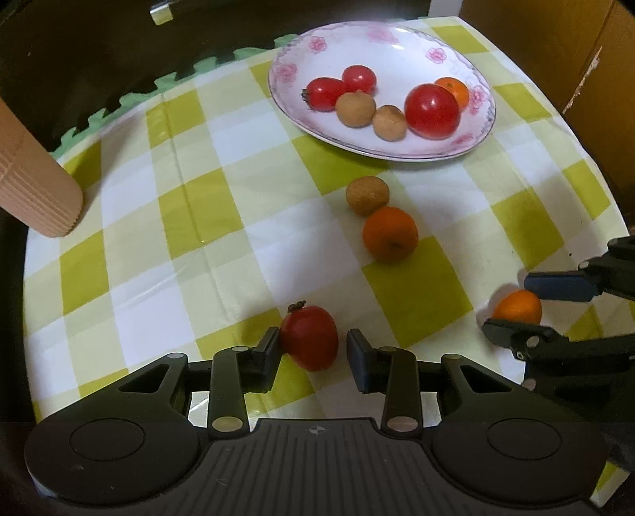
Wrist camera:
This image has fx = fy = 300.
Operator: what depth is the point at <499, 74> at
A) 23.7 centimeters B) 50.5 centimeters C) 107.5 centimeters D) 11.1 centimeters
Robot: A
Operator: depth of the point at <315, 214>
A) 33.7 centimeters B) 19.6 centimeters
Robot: B
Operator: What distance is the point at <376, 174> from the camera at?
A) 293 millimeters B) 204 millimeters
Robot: B
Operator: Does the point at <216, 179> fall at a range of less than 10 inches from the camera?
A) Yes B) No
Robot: A
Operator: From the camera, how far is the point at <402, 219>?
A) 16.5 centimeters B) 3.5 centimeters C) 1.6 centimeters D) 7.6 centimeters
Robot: A
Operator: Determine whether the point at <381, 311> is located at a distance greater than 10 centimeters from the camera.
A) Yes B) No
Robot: A
